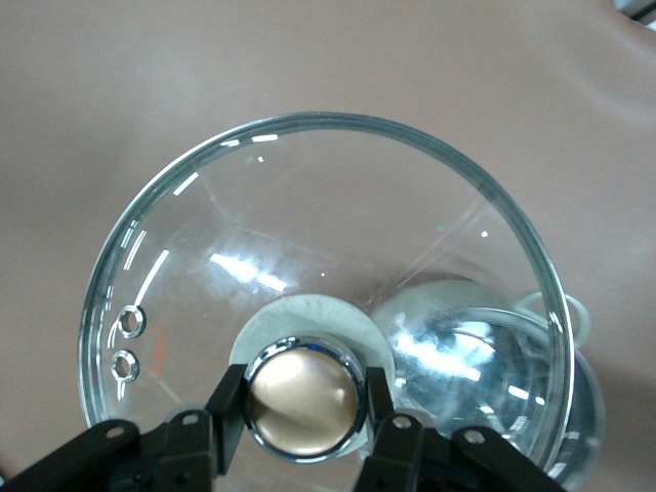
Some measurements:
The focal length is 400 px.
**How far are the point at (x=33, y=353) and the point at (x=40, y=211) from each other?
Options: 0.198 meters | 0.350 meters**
0.198 meters

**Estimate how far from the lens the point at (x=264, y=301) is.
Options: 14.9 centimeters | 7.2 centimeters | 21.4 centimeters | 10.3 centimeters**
21.4 centimeters

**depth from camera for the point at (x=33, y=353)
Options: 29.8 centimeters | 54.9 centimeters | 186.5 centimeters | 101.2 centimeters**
54.9 centimeters

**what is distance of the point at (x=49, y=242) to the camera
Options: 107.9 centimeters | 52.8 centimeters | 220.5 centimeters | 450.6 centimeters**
52.8 centimeters

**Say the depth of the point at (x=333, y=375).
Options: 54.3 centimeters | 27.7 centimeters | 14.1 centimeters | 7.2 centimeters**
14.1 centimeters

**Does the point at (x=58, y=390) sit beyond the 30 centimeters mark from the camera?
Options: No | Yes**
Yes

